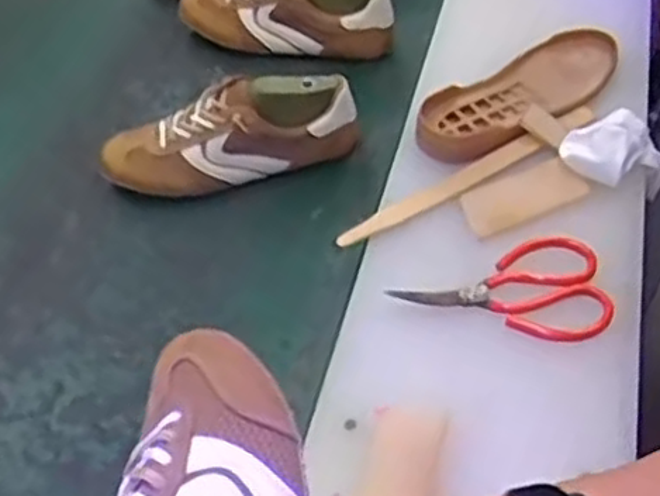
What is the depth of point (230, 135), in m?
0.854
